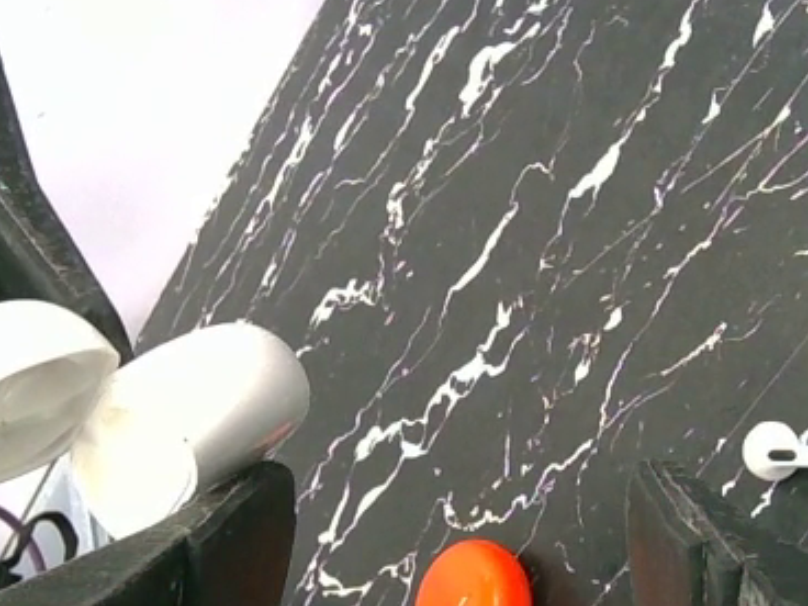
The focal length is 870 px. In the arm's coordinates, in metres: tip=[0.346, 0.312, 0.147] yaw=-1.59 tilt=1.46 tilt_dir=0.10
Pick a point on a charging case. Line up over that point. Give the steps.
Charging case: at (31, 389)
Spot straight below the gripper: (457, 474)
Offset right in the picture ≈ -0.011 m
Offset up in the picture ≈ -0.004 m
Picture right, in the arm's axes = (cos(yaw), sin(yaw)) = (cos(-1.59), sin(-1.59)) = (-0.019, -1.000)
Picture up, in the arm's axes = (-sin(yaw), cos(yaw)) = (1.000, -0.019)
Move = offset right × picture right + offset up × picture up = -0.011 × (-0.019, -1.000) + (-0.004) × (1.000, -0.019) = (-0.004, 0.011) m
Target = tip + move = (0.346, 0.312) + (-0.004, 0.011) = (0.342, 0.323) m
Distance to move = √((-0.004)² + 0.011²) = 0.012 m
Lined up already (within 0.02 m)? 0.012 < 0.02, so yes
